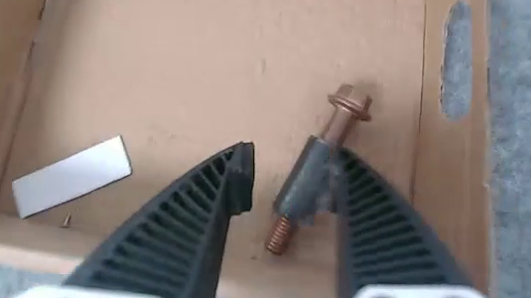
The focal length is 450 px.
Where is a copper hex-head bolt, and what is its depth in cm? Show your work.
Pixel: (298, 195)
Edge pixels: (265, 242), (359, 90)
Size in the image = sqrt((359 - 265)^2 + (242 - 90)^2) = 179 px
True size ≈ 7.5 cm
Distance from the camera = focal length * true size / size in the image = 450 * 7.5 / 179 = 18.9 cm
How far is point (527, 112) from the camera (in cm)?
20.7
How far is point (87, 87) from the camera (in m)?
0.208
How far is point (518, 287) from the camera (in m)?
0.186
